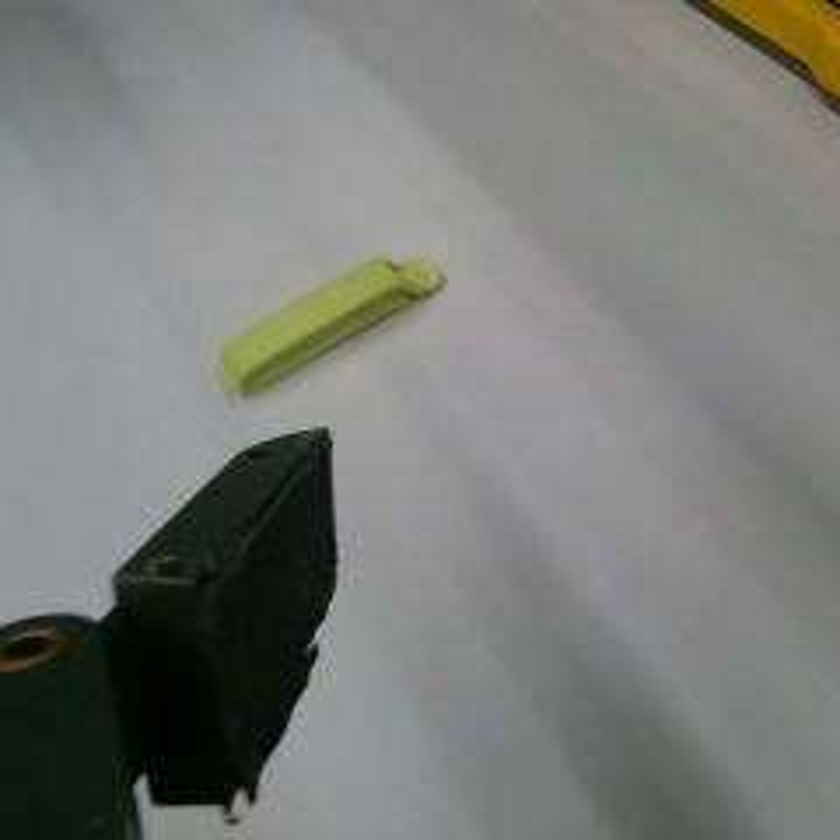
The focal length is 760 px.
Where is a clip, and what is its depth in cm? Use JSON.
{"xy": [323, 320], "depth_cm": 20.9}
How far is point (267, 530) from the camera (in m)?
0.078
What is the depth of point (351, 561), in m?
0.181
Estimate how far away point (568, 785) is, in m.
0.152
